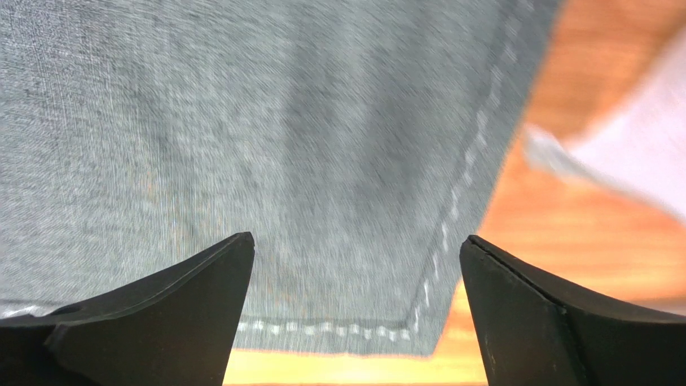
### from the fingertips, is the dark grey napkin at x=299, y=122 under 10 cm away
Yes

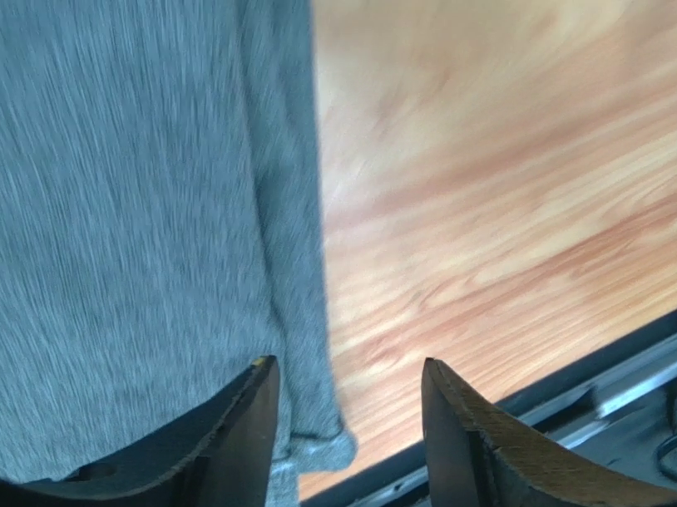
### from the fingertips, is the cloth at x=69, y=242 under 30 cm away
Yes

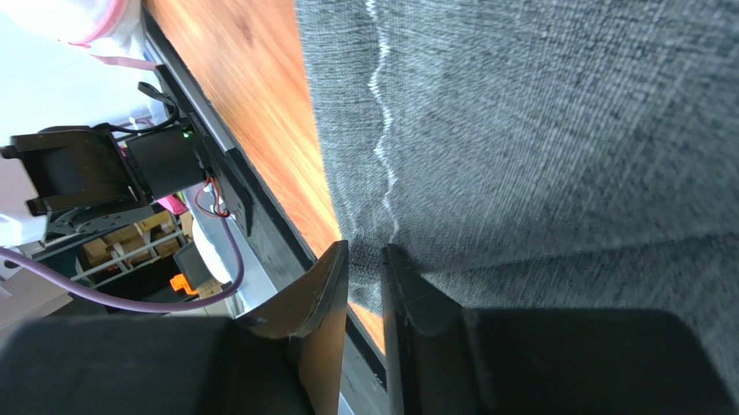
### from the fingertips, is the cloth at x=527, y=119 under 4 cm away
No

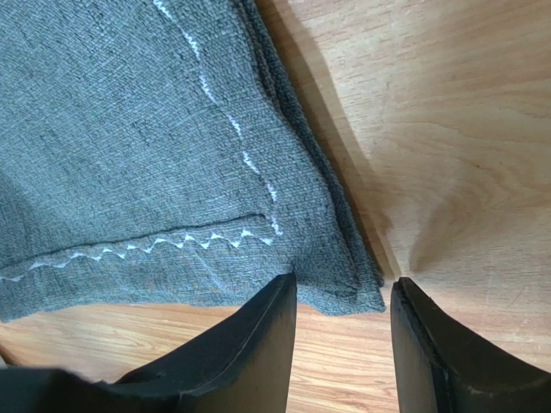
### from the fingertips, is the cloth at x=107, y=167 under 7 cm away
No

